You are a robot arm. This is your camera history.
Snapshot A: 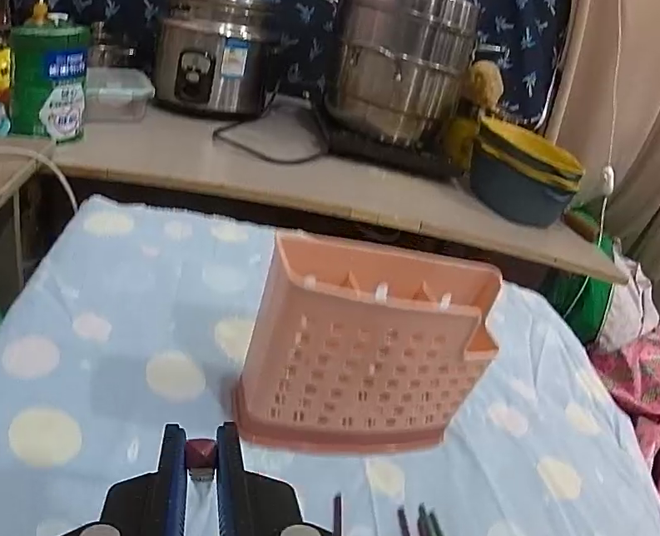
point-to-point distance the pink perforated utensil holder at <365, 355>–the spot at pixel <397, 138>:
0.71 m
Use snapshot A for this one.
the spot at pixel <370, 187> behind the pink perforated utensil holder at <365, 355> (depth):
0.53 m
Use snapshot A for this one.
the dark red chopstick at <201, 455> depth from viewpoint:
0.12 m
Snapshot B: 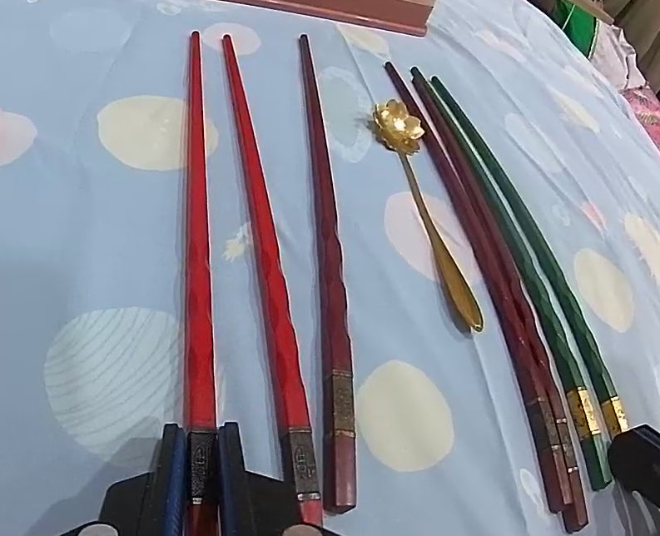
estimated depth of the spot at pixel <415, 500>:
0.13 m
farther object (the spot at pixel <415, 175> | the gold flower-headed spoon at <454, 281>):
the spot at pixel <415, 175>
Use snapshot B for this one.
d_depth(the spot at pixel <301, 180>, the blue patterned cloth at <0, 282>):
0.07 m
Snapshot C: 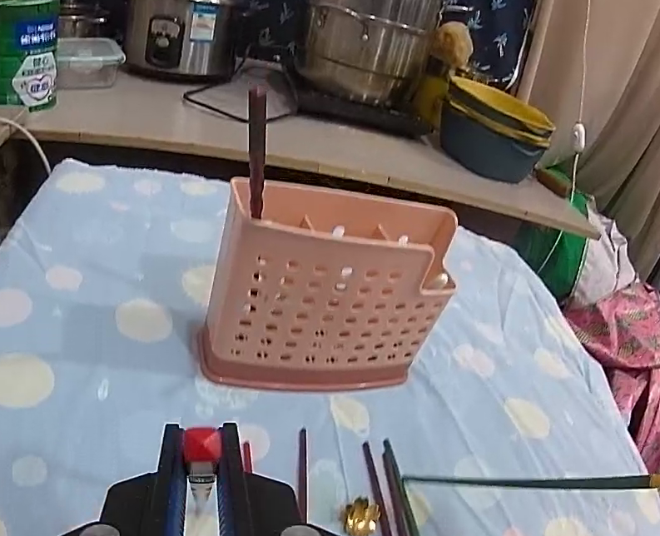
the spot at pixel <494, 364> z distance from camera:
0.52 m
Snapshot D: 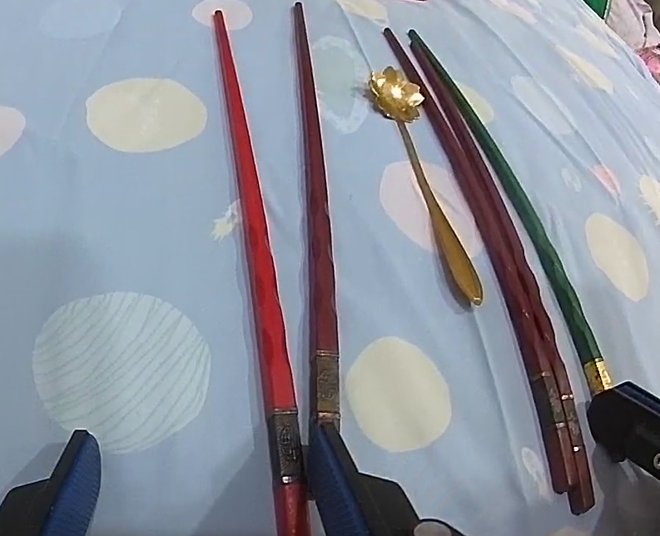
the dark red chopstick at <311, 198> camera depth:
0.18 m
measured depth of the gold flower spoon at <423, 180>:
0.20 m
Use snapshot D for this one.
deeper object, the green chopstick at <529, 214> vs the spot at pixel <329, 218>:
the green chopstick at <529, 214>
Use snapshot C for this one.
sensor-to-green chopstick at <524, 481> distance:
0.40 m
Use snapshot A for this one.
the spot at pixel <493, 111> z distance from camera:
1.08 m
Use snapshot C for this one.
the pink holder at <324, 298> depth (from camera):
0.35 m
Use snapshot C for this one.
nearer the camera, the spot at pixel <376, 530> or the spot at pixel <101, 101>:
the spot at pixel <376, 530>
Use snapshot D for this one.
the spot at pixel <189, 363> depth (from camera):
0.13 m
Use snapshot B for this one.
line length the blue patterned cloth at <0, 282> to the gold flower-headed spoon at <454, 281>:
0.15 m
